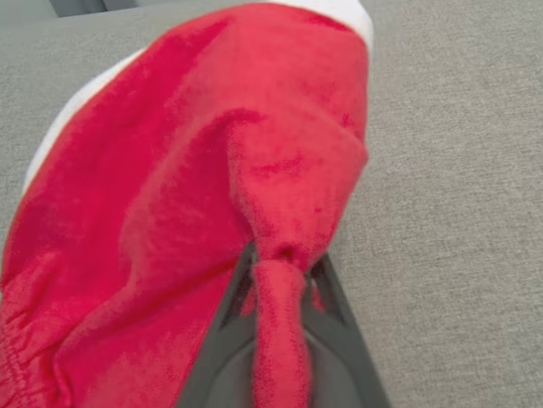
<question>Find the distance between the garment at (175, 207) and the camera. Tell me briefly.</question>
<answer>Estimated at 111 mm.</answer>
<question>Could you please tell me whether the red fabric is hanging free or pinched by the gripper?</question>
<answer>Pinched by the gripper</answer>
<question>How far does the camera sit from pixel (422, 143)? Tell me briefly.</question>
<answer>Estimated at 241 mm.</answer>
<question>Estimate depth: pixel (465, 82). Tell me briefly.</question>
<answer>About 263 mm from the camera.</answer>
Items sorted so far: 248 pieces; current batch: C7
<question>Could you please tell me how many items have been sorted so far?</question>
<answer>So far, 248 pieces have been sorted.</answer>
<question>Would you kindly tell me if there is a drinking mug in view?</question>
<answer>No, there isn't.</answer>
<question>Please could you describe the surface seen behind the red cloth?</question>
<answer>It is a plain grey surface with a fine, fabric-like texture.</answer>
